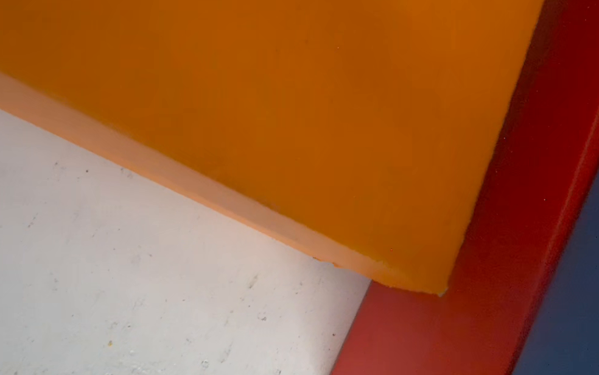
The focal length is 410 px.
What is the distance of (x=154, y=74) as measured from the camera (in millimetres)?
95

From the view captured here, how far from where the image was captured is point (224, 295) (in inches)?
8.19

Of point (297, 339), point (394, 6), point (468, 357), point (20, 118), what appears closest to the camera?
point (394, 6)

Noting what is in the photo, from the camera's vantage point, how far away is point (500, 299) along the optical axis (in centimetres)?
13.7

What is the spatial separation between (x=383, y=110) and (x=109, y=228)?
14.3 centimetres

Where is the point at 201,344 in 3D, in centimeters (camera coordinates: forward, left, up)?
(20.3, 4.6, -7.1)

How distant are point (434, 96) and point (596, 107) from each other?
0.257 feet

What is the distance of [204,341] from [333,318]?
6.7 centimetres

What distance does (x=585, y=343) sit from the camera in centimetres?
10.4

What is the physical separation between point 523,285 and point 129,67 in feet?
0.428

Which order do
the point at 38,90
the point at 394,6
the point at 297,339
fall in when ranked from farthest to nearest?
the point at 297,339 → the point at 394,6 → the point at 38,90

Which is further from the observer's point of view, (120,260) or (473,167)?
(120,260)

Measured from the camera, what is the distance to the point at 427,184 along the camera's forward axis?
0.111 metres

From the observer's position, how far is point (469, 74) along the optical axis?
118 millimetres

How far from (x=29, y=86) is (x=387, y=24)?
8.0 centimetres

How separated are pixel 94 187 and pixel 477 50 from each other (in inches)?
6.53

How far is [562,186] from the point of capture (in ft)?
0.448

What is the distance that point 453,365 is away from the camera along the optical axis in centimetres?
14.2

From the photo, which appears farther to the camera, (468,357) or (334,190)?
(468,357)

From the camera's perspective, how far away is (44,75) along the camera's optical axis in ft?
0.297

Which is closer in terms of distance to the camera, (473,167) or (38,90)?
(38,90)

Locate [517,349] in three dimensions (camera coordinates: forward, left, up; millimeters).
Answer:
(122, -73, -51)

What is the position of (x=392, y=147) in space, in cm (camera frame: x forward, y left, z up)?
(10.9, -2.6, 1.0)
